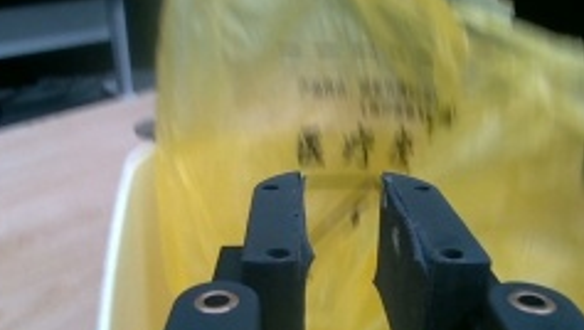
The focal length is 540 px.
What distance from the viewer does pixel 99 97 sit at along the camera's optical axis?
203.1 cm

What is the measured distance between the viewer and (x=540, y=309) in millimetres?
68

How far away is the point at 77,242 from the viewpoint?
1.238 ft

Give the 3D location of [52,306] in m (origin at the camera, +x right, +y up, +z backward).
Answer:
(-0.148, -0.088, -0.324)

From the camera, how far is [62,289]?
0.34 m

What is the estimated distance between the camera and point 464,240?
0.08 m

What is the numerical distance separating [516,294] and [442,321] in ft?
0.04

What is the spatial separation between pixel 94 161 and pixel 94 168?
0.01 meters

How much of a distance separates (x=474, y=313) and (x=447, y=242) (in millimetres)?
11

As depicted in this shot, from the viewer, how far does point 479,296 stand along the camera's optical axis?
0.244 ft

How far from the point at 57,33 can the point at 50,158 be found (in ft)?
5.00

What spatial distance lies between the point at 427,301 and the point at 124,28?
6.559ft

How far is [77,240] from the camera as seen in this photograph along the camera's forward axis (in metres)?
0.38

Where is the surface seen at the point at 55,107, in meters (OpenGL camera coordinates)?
(-0.850, 0.207, -1.925)

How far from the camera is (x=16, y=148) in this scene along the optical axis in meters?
0.48

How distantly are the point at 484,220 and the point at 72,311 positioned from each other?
10.48 inches

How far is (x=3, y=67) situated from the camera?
2.01 m

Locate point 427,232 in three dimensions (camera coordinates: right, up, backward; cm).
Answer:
(2.1, -1.1, -8.3)
